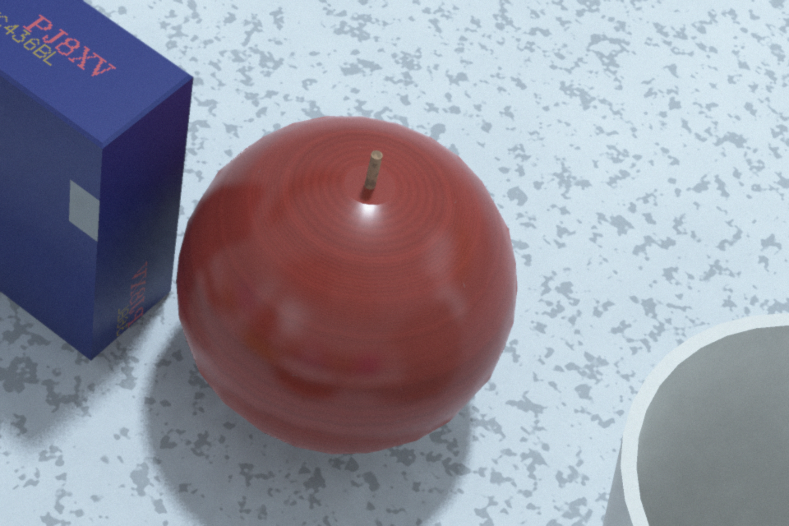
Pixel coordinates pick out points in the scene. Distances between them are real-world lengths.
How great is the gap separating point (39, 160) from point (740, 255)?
0.20m

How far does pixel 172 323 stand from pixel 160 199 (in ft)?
0.15

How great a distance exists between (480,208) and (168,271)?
0.09m

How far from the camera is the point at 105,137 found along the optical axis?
0.40 metres

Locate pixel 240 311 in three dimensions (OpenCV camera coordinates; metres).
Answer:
(-0.034, 0.011, 0.409)

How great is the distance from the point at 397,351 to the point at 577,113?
0.508 ft

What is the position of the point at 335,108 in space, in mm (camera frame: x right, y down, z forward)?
(-16, -43, 524)

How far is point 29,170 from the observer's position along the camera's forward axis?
0.42 m

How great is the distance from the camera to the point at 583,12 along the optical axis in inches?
22.18

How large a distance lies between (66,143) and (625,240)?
0.564 ft

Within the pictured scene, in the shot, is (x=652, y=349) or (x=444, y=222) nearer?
(x=444, y=222)

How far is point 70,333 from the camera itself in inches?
18.02

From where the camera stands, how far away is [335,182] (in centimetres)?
41.1

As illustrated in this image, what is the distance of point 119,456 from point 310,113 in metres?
0.12

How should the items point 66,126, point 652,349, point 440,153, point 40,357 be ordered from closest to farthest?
point 66,126, point 440,153, point 40,357, point 652,349

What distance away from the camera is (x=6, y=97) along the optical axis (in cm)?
40.9

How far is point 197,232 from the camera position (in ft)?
1.39

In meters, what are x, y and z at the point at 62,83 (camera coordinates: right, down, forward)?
(-0.072, -0.039, 0.406)

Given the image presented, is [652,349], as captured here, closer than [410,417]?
No

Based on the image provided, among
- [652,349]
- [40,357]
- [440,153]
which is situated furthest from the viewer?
[652,349]

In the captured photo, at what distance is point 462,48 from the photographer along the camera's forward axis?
1.792 feet

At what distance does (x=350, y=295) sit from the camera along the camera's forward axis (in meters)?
0.40
